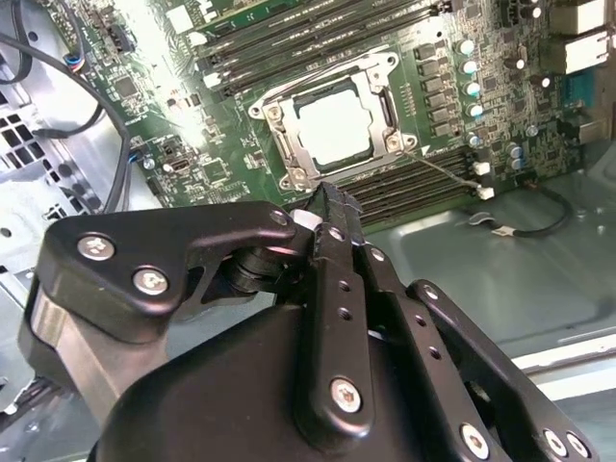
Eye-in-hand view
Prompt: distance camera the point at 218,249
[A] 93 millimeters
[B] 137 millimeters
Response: A

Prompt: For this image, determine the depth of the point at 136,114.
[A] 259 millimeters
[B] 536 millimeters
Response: A

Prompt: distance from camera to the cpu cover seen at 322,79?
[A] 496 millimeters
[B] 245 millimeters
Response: B

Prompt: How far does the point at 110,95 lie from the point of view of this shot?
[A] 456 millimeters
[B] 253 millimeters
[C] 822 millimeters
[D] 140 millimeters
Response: B

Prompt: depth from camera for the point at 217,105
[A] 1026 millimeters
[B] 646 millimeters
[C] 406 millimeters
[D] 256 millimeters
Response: D

